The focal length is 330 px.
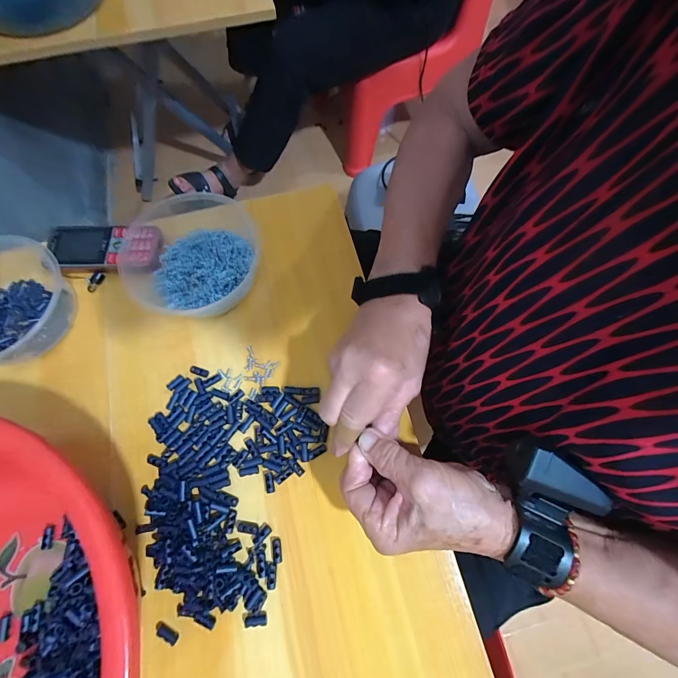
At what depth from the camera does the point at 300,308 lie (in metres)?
0.385

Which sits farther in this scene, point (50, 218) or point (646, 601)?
point (50, 218)

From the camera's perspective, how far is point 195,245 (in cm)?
39.6

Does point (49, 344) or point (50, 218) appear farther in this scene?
point (50, 218)

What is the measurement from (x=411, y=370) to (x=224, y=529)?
22.7 cm

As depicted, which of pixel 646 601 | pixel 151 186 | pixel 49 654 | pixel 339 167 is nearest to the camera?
pixel 646 601

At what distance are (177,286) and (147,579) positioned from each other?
28.6 cm

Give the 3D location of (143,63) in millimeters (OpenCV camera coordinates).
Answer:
(-626, -883, 1059)

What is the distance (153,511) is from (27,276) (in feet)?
1.034

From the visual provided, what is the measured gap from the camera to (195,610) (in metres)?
0.284

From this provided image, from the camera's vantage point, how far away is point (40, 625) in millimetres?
279

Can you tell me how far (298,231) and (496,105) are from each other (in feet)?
0.782

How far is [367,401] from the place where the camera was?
24.1 cm

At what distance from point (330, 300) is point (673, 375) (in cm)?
29.4

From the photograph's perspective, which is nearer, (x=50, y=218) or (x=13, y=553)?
(x=13, y=553)

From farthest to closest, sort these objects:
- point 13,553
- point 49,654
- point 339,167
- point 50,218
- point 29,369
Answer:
1. point 339,167
2. point 50,218
3. point 29,369
4. point 13,553
5. point 49,654

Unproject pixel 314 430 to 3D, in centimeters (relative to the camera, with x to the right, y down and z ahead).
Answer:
(-2.5, 9.3, 33.3)

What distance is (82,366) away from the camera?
0.363 meters

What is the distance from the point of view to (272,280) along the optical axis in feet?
1.281

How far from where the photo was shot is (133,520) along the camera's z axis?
309mm

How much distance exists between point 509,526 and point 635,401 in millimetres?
111

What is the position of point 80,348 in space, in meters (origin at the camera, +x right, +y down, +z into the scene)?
(-0.287, 0.011, 0.367)

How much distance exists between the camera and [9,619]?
0.932 ft
